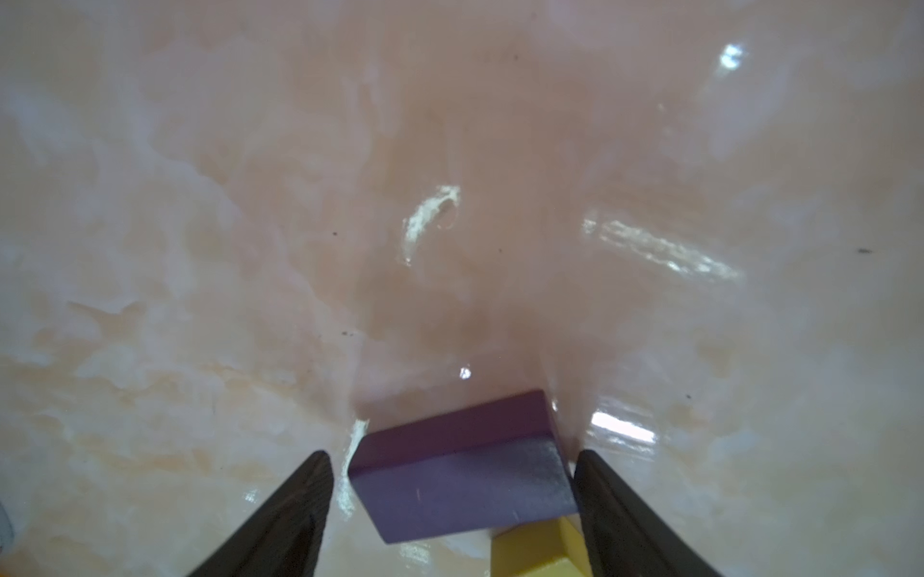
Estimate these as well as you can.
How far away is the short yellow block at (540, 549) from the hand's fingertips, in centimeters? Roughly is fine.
4

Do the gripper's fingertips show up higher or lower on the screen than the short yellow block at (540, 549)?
higher

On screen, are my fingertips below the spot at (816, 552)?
no

